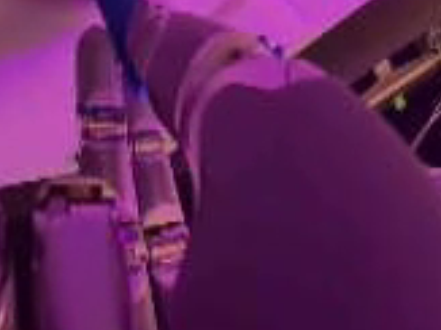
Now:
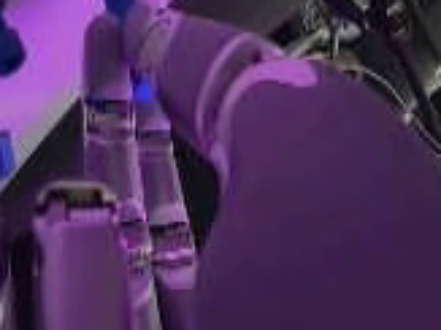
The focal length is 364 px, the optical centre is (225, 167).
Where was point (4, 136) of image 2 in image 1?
[280, 48]
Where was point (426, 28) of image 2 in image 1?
out of view
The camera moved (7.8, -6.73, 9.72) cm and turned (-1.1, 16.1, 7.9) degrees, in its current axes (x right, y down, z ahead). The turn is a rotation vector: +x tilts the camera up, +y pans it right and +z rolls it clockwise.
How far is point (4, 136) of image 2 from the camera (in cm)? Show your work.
In image 1: (280, 48)
Lens distortion: too large to triangulate
Estimated depth ~ 18.2 cm
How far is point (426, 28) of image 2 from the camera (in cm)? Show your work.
In image 1: out of view, so can't triangulate
Estimated depth ~ 116.6 cm
